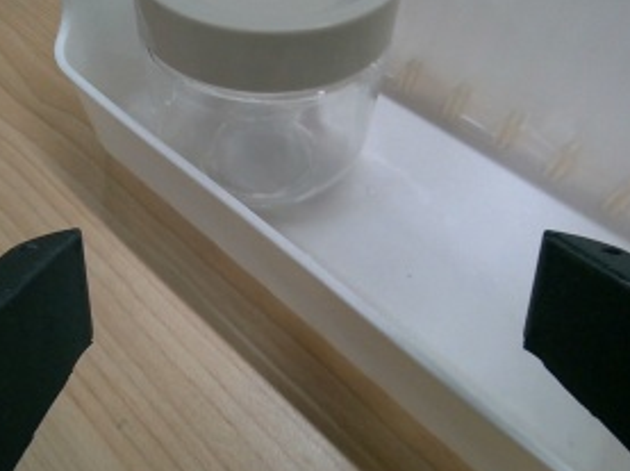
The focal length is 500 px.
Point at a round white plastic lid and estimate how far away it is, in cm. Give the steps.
Pixel: (264, 21)
Opposite edges: (139, 20), (392, 20)
Apparent size = 392 − 139 = 253 px
True size ≈ 6.9 cm
Depth = focal length × true size / apparent size = 500 × 6.9 / 253 = 13.6 cm
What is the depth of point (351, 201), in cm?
20.1
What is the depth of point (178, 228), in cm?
19.5
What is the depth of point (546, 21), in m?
0.181
